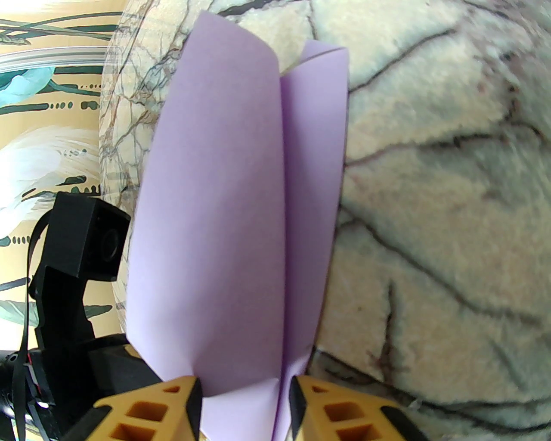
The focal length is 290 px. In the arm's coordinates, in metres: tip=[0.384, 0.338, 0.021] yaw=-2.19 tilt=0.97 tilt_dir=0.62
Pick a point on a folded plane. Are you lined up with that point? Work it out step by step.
Folded plane: at (224, 206)
Going straight down, the gripper lands at: (278, 356)
Offset right in the picture ~ -0.004 m
Offset up in the picture ~ 0.055 m
Picture right, in the arm's axes = (cos(yaw), sin(yaw)) = (cos(-2.19), sin(-2.19)) = (-0.580, -0.814)
Picture up, in the arm's axes = (-sin(yaw), cos(yaw)) = (0.814, -0.580)
Move = offset right * picture right + offset up * picture up = -0.004 * (-0.580, -0.814) + 0.055 * (0.814, -0.580) = (0.047, -0.029) m
Goal = tip + move = (0.384, 0.338) + (0.047, -0.029) = (0.431, 0.309) m
Length of the move = sqrt(0.047**2 + (-0.029)**2) = 0.055 m
Lined up (within 0.02 m)? 0.055 >= 0.02, so no
